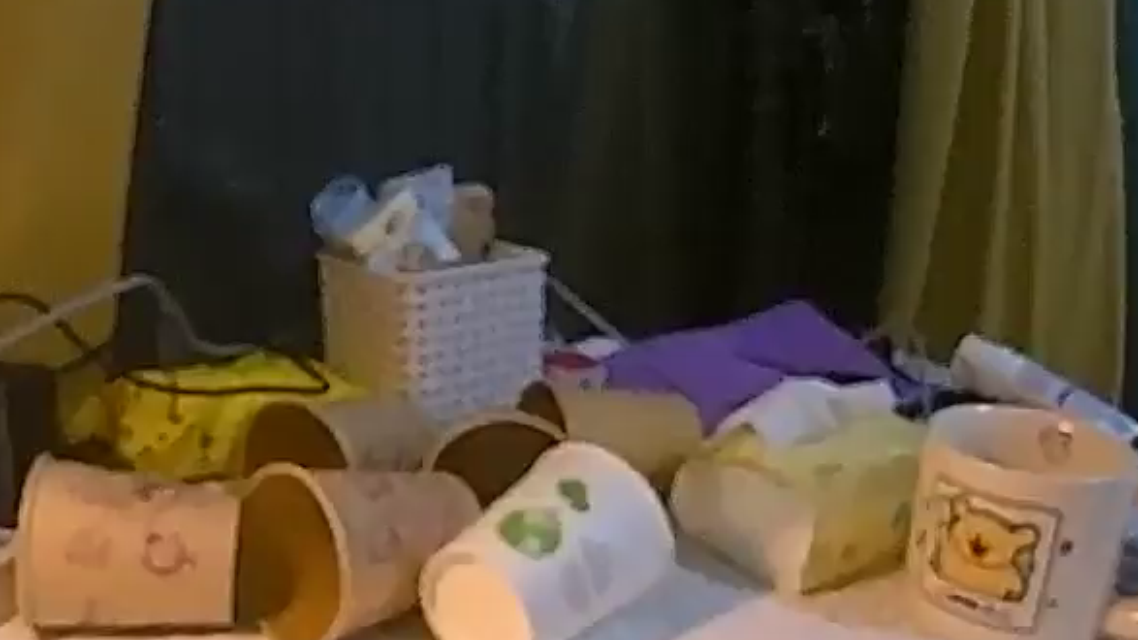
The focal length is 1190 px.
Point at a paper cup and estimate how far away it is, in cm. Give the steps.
Pixel: (576, 538)
Edge pixels: (491, 505), (598, 623)
Size in pixels = √((598 - 491)² + (623 - 505)²) = 159 px
Actual size ≈ 6.0 cm
Depth = focal length × actual size / size in pixels = 1190 × 6.0 / 159 = 44.9 cm
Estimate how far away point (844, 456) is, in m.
0.521
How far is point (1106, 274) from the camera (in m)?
1.146
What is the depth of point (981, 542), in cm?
44.7
